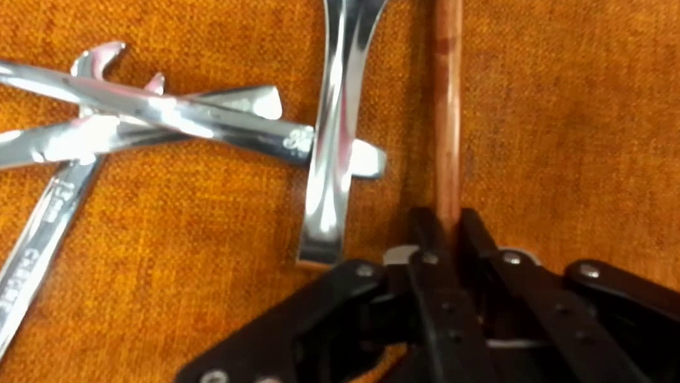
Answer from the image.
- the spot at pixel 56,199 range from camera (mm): 153
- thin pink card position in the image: not in view
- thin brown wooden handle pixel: 449,92
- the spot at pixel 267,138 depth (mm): 158
